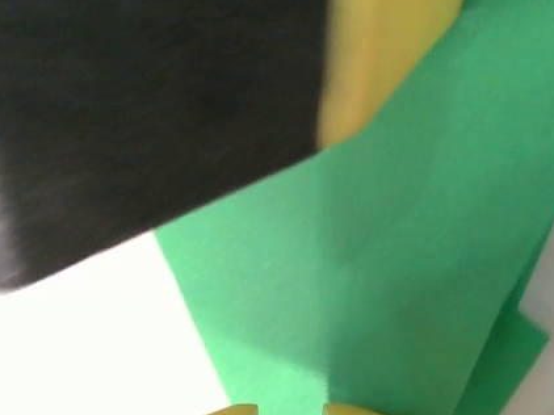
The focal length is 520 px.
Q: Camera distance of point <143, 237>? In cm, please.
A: Its depth is about 12.3 cm.
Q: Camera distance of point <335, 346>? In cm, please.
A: Its depth is about 10.0 cm.
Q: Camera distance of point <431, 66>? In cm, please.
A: Its depth is about 7.9 cm.
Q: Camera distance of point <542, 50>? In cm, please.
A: Its depth is about 7.1 cm.
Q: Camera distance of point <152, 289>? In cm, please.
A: Its depth is about 12.5 cm.
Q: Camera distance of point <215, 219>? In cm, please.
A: Its depth is about 10.9 cm.
